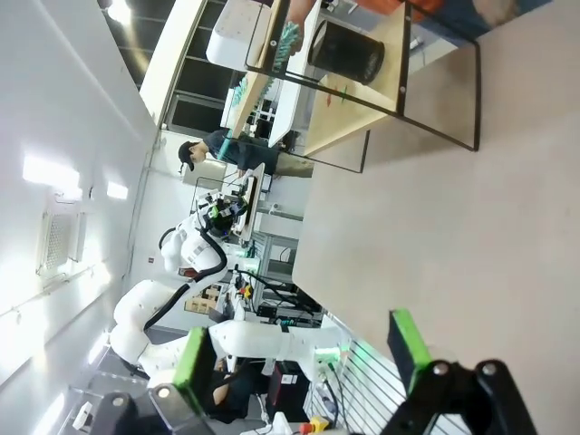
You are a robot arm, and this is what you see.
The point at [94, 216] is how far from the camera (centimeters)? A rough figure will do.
337 centimeters, roughly.
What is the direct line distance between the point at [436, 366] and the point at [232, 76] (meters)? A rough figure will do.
Close to 5.48 meters.
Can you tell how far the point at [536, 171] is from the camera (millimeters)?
It's roughly 325 millimeters from the lens.
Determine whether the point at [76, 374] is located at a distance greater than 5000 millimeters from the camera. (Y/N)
N.
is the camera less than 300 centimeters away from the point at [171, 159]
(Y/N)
N.
